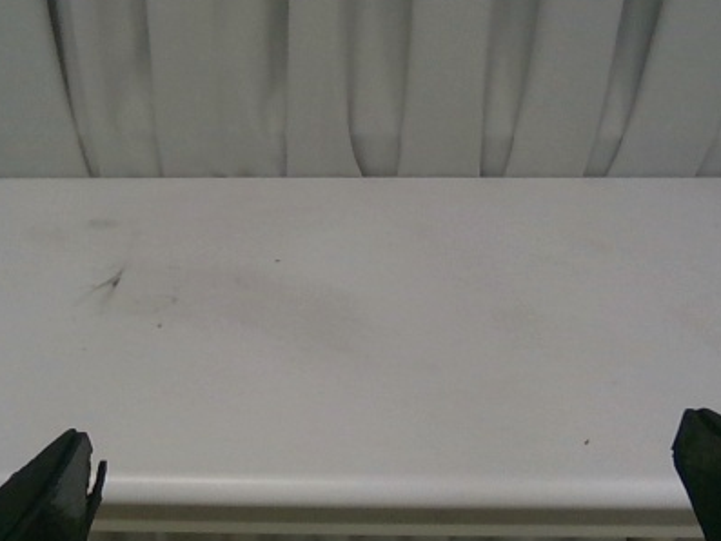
For pixel (x=418, y=487) and pixel (x=502, y=354), which is farther from the camera?
Answer: pixel (x=502, y=354)
Which is the more distant of pixel (x=634, y=376) and pixel (x=202, y=11)?
Answer: pixel (x=202, y=11)
Please report the distance between the lens and pixel (x=35, y=129). Answer in inches. Just the number.
Answer: 28
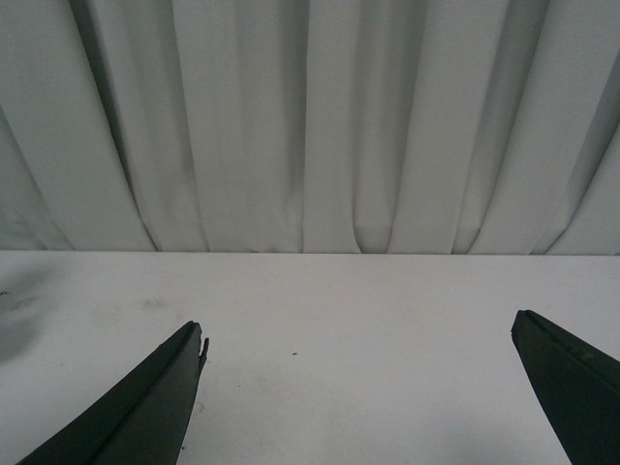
Which is the more distant of the white folded curtain at (x=310, y=126) and pixel (x=82, y=281)?
Answer: pixel (x=82, y=281)
Please report the distance between the lens and pixel (x=145, y=346). Answer in inches. Just the number.
Answer: 18
